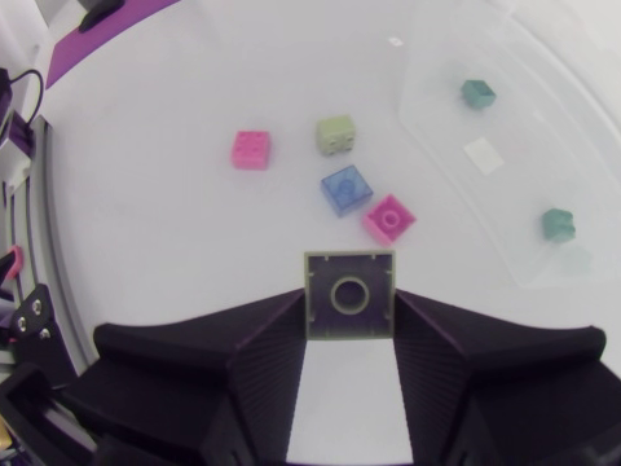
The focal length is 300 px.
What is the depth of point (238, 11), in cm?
36.1
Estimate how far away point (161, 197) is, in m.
0.24
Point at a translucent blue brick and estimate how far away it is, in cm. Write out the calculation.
Position in the image: (347, 192)
Endpoints: (337, 172), (357, 207)
Size in pixels = sqrt((357 - 337)^2 + (207 - 172)^2) = 40 px
Physical size ≈ 3.4 cm
Distance from the camera = focal length * physical size / size in pixels = 300 * 3.4 / 40 = 25.5 cm
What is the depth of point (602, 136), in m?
0.37
